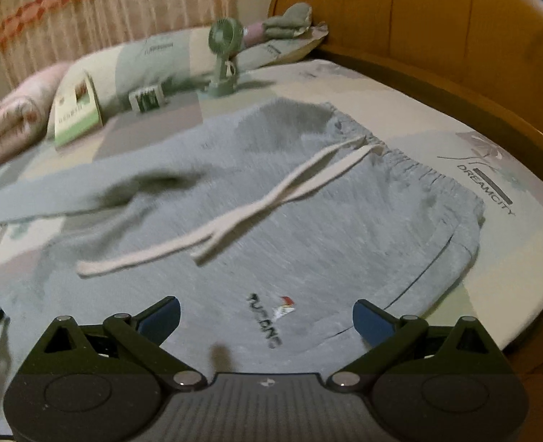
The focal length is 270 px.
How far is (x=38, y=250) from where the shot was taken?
27.2 cm

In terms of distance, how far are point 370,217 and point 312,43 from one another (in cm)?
91.6

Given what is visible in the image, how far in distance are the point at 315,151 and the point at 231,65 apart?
1.573ft

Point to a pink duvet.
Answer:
(9, 112)

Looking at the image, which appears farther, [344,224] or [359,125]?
[359,125]

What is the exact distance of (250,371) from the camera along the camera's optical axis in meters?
0.157

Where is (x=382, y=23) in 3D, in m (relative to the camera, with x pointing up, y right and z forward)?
(0.560, 0.309, 0.562)

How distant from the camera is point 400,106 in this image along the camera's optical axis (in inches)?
19.16

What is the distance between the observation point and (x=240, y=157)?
0.302 metres

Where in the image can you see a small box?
(147, 97)

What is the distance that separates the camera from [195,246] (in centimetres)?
24.5

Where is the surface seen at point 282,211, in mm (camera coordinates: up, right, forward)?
(9, 11, 260)

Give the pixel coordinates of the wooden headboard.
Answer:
[457, 37]

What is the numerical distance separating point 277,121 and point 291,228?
16.0 centimetres

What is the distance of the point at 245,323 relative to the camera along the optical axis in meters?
0.183

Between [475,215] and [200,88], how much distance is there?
0.724 metres

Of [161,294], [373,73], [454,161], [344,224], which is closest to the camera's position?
[161,294]

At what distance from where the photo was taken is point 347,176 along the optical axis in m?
0.272

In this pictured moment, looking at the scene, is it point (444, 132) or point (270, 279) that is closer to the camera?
point (270, 279)

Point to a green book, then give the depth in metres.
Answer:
[77,109], 0.613 metres

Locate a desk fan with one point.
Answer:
[223, 44]

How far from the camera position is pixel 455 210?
21.3 cm

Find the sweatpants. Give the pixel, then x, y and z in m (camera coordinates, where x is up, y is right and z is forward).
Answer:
(312, 214), at (0.006, 0.038, 0.252)
